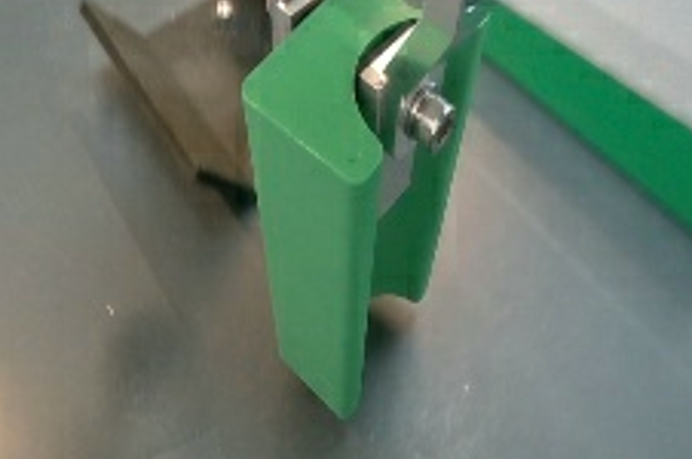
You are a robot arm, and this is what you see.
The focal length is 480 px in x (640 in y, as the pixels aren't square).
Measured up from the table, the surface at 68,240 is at 0mm.
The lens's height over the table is 189mm.
